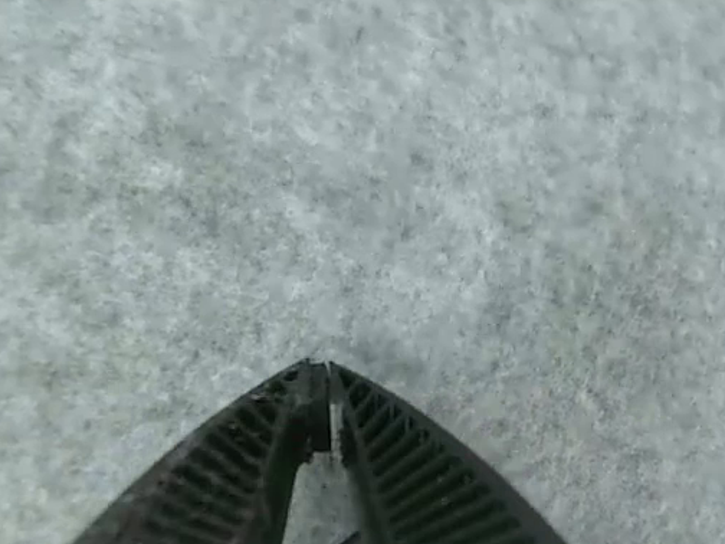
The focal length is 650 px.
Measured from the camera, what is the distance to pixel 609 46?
0.556 feet

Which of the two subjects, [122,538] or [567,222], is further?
[567,222]

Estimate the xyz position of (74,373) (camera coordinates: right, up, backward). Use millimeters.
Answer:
(-60, -21, -137)

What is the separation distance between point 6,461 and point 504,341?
0.362 ft

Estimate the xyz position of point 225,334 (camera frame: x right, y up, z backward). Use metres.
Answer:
(-0.030, -0.014, -0.143)

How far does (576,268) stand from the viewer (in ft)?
0.529

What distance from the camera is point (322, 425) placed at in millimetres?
124

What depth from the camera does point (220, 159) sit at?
5.80 inches

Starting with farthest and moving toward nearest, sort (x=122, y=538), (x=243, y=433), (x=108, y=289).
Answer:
(x=108, y=289)
(x=243, y=433)
(x=122, y=538)

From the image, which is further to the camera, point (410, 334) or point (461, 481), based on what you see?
point (410, 334)

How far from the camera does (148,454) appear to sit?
5.44 inches

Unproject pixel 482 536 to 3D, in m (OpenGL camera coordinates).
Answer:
(0.016, -0.036, -0.089)

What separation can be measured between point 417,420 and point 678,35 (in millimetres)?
131

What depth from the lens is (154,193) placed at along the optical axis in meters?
0.144

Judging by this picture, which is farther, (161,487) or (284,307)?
(284,307)

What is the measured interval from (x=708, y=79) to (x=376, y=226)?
0.328 ft

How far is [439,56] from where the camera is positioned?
160 mm

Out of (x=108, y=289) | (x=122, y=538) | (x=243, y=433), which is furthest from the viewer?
(x=108, y=289)

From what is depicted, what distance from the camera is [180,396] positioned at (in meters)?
0.140

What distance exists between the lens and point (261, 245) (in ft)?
0.482

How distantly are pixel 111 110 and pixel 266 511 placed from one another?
9.3 centimetres

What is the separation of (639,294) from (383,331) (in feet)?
0.220

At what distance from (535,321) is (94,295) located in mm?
101
